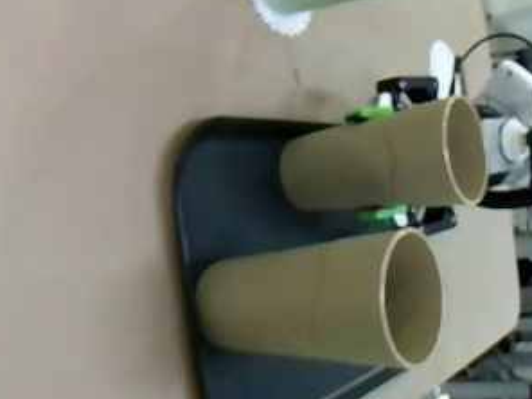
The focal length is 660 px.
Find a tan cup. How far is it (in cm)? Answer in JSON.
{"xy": [356, 301], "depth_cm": 36.5}
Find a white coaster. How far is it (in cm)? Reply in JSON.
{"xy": [288, 24], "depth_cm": 57.8}
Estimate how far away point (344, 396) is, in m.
0.594
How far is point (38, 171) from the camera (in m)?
0.353
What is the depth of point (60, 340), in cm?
35.5
